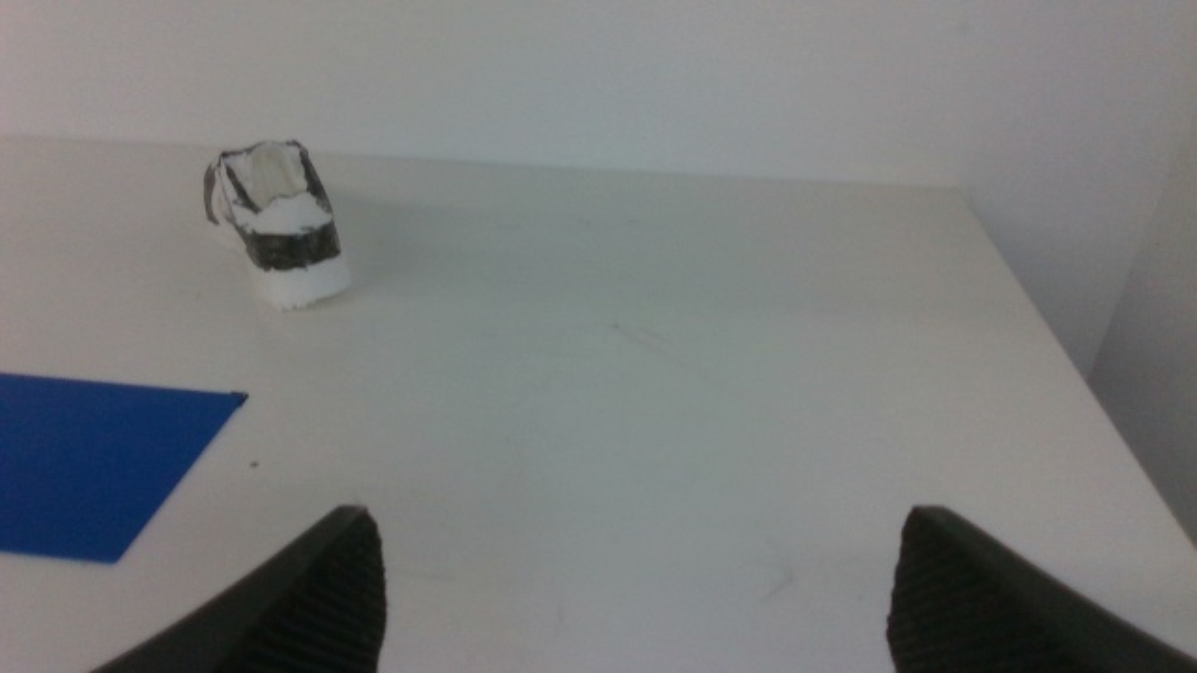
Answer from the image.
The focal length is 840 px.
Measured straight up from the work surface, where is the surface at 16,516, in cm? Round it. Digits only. 0
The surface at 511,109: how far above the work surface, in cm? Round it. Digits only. 4
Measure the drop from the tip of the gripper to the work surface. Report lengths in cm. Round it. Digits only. 14
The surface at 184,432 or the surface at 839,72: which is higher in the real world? surface at 839,72
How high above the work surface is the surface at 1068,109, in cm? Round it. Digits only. 6
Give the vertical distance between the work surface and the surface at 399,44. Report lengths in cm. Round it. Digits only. 8
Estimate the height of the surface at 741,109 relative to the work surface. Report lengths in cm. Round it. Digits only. 5
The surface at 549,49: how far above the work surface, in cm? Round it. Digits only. 9
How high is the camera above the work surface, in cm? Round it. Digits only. 23
